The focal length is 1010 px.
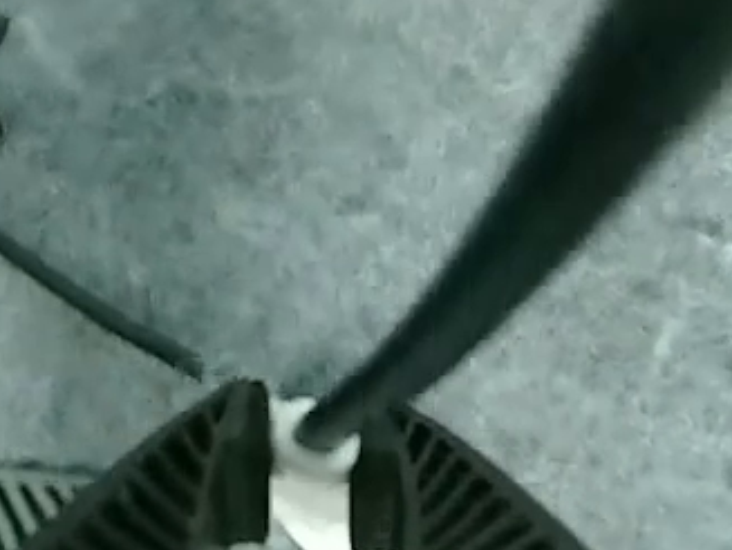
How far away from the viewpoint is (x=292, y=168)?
247mm

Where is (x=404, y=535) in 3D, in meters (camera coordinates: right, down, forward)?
(0.004, 0.027, 0.107)

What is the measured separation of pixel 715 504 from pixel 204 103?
0.153 meters

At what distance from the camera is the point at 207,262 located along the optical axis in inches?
9.67

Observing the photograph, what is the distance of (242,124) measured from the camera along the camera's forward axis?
24.9 cm

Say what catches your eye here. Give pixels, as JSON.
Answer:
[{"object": "thin black cord", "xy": [27, 267]}, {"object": "small white plug", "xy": [314, 488]}]

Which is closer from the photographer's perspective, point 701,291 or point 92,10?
point 701,291

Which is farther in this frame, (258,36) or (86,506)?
(258,36)

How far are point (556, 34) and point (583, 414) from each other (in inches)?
3.65

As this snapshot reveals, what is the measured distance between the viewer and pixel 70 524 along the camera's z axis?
9.9 cm

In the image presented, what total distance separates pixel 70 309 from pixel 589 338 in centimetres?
12.4

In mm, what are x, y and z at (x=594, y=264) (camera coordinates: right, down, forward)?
(54, -2, 237)

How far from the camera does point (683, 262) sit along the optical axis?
0.236 m

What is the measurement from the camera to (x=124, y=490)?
0.342ft

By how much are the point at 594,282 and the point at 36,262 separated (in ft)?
0.441

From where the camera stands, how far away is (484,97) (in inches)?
9.67

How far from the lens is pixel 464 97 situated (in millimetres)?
246
